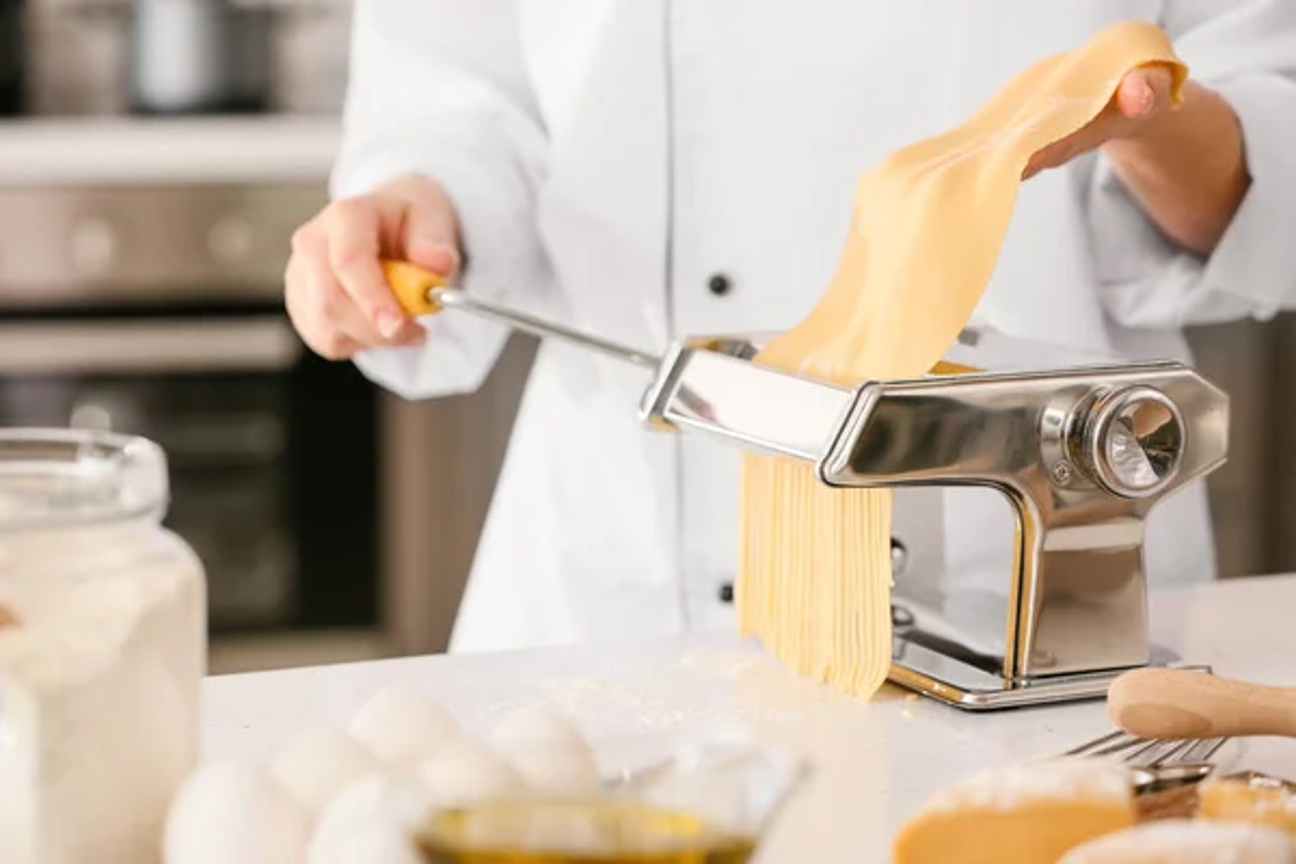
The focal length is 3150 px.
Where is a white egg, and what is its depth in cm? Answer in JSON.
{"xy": [320, 765], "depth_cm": 117.5}
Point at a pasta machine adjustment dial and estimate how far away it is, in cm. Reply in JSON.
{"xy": [1130, 441], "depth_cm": 147.7}
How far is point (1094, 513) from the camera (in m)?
1.491
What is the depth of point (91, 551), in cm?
117.7
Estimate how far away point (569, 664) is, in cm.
154.9
